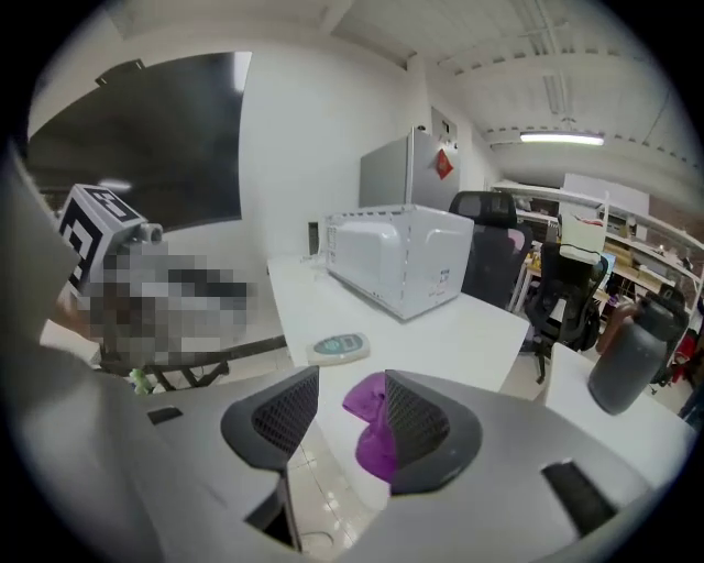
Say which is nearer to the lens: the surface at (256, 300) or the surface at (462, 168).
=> the surface at (256, 300)
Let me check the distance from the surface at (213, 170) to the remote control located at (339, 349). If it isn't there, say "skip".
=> 66 cm
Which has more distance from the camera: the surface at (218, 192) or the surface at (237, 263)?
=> the surface at (237, 263)
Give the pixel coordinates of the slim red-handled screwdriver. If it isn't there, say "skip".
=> skip
